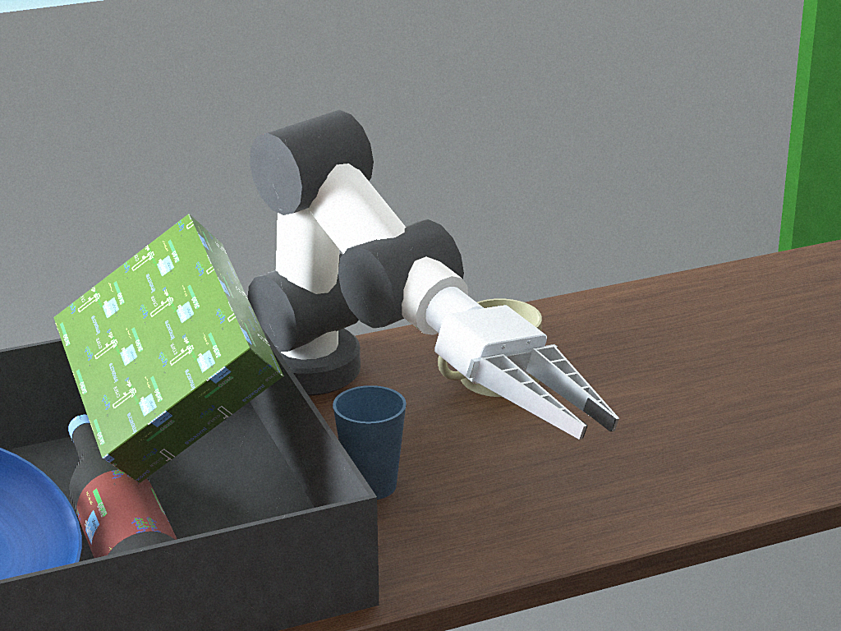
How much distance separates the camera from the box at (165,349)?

1.62 m

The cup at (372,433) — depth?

1.69 m

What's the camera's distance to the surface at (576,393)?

1.66 m

